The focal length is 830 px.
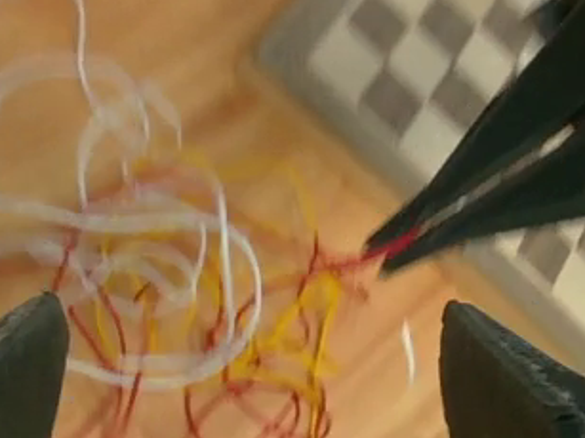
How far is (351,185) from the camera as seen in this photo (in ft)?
1.409

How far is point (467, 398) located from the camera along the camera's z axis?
132 mm

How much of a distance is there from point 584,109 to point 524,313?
9.19 inches

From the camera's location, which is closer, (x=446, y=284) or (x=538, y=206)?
(x=538, y=206)

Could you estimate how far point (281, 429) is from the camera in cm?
38.7

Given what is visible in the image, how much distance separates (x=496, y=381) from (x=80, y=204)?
278 mm

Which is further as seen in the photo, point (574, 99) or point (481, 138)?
point (481, 138)

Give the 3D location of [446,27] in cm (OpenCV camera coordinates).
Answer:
(8.2, -10.3, 44.7)

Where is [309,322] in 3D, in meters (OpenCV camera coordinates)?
(0.008, 0.051, 0.403)

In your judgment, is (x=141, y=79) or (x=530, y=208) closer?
(x=530, y=208)

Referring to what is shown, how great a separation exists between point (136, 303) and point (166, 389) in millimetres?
41

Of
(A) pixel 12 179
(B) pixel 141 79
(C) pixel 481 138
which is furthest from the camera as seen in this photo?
(B) pixel 141 79

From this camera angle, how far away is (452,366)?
14.1 centimetres

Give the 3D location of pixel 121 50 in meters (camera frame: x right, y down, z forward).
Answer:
(-0.082, -0.080, 0.387)

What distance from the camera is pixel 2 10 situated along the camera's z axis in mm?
366

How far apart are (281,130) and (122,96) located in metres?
0.082

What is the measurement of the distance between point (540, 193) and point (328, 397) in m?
0.200

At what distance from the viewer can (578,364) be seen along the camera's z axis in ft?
1.455

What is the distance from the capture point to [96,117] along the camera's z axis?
37.5 centimetres

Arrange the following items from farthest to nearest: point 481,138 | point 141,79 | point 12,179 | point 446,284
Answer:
1. point 446,284
2. point 141,79
3. point 12,179
4. point 481,138

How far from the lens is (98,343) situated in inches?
14.00

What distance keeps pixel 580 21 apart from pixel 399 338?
0.244 metres

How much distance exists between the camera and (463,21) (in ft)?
1.487
